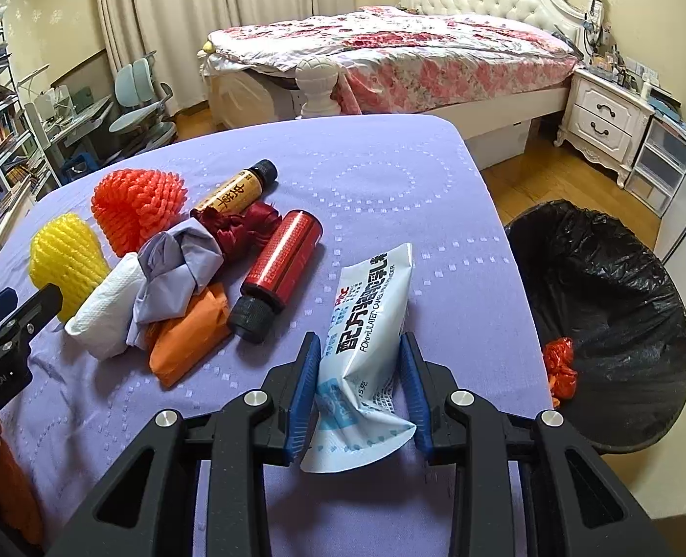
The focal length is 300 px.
Range to pixel (x=284, y=252) in inches? Roughly is fine. Number only. 6
how far away is pixel (x=414, y=503) from the camera in this shot
[inches] Roughly is fine. Number only. 3
Is it pixel (x=506, y=211) or pixel (x=353, y=145) that's farther from the camera? pixel (x=506, y=211)
Tell me how far into the scene pixel (x=325, y=65) sits, measured from the camera. [inches] Roughly is fine. Number only. 20
